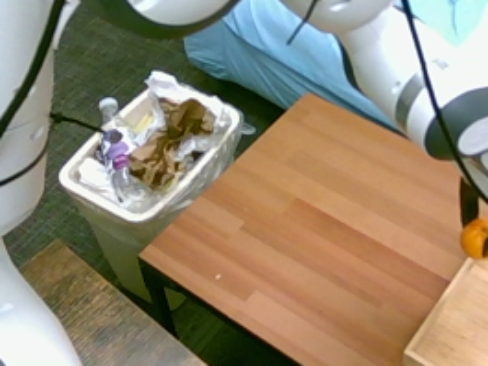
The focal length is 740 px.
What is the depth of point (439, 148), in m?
0.703
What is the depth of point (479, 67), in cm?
69.2
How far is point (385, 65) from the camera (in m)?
0.737
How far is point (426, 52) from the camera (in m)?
0.724
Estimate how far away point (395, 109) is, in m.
0.733
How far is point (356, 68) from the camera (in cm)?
75.8
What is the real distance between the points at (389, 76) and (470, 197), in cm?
26.6
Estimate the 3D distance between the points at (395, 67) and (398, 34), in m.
0.038
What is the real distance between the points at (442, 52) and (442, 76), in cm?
3.8
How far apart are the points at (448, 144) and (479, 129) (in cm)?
3.2
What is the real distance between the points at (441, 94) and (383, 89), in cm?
6.9
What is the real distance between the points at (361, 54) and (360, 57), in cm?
0.6
